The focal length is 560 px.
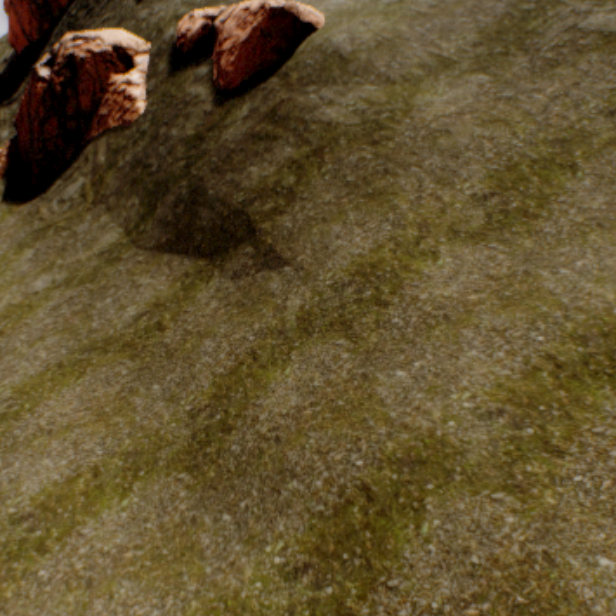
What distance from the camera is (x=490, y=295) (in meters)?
8.37

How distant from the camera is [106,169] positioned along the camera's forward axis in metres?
15.6

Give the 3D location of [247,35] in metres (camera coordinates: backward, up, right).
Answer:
(-14.00, 6.51, -1.51)

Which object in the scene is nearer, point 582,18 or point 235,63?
point 582,18

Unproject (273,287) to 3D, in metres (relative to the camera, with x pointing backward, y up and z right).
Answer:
(-9.82, 0.33, -0.63)

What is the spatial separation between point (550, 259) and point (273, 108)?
7106 millimetres

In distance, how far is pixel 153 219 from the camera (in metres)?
12.9

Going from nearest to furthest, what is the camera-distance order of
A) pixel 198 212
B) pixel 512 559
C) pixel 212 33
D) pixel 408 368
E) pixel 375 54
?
pixel 512 559
pixel 408 368
pixel 198 212
pixel 375 54
pixel 212 33

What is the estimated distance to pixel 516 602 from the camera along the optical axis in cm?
527

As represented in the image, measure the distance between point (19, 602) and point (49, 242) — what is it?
33.6 ft

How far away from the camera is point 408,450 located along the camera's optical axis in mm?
6774

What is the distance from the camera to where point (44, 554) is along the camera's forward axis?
7.17 meters

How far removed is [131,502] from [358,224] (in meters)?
5.95

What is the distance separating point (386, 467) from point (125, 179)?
11.1m

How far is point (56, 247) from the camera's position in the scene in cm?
1435

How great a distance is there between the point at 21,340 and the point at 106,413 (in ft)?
12.3

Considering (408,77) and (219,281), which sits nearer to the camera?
(219,281)

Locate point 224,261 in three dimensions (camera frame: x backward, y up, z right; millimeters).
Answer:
(-10915, 874, -1652)

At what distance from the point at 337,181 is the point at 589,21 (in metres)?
6.42

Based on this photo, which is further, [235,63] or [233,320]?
[235,63]

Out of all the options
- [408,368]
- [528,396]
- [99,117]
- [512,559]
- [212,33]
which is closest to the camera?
[512,559]

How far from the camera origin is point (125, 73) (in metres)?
17.7

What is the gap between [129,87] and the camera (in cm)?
1683
